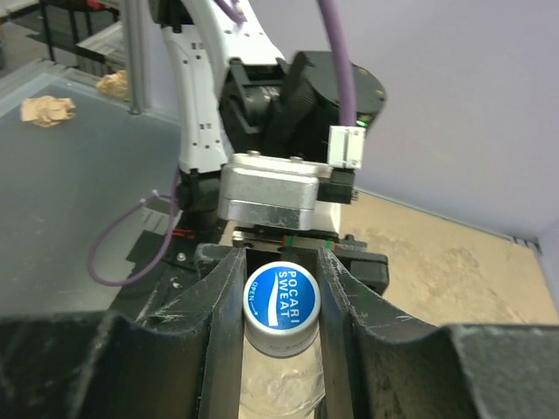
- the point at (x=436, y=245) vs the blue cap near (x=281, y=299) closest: The blue cap near (x=281, y=299).
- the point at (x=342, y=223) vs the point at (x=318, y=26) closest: The point at (x=318, y=26).
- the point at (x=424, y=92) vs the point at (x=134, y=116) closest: The point at (x=424, y=92).
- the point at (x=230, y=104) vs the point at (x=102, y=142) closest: The point at (x=230, y=104).
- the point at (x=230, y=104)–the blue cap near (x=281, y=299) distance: 8.6 inches.
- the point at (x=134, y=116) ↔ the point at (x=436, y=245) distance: 29.1 inches.
